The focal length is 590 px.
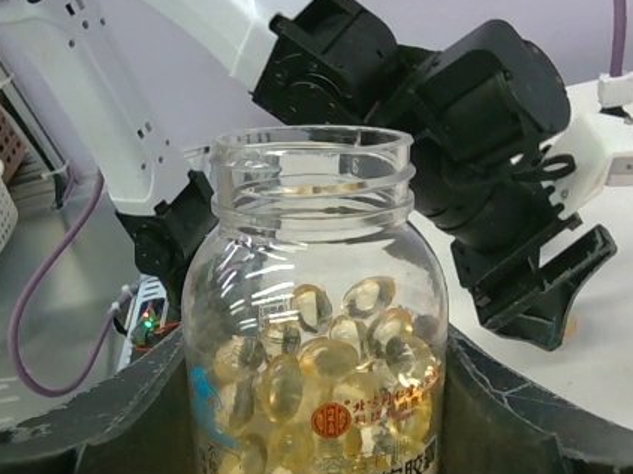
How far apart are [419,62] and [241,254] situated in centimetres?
27.9

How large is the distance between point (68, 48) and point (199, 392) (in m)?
0.39

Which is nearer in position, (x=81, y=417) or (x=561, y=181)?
(x=81, y=417)

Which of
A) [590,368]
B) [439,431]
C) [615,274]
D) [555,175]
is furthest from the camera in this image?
[615,274]

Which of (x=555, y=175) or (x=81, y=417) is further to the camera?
(x=555, y=175)

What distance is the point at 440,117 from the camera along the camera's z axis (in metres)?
0.30

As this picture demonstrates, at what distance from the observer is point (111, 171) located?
48.9cm

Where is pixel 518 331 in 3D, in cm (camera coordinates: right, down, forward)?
(14.7, 6.9, 41.9)

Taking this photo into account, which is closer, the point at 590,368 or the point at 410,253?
the point at 410,253

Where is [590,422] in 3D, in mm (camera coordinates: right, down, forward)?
(38, 26, 79)

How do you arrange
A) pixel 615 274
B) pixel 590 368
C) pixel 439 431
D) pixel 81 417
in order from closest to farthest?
pixel 81 417
pixel 439 431
pixel 590 368
pixel 615 274

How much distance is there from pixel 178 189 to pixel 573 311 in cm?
36.3

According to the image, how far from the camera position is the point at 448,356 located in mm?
113

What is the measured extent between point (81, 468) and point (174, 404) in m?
0.04

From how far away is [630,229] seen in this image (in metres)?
0.56

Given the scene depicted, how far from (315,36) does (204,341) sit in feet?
0.86

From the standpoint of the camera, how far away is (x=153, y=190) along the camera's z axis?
1.627 ft

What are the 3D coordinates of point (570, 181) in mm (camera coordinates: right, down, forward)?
(153, -33, 348)

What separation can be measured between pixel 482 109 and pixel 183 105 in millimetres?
619

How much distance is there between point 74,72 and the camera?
1.416 ft

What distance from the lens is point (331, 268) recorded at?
0.293 ft

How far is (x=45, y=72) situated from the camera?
17.18 inches

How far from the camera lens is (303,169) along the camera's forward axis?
85 mm
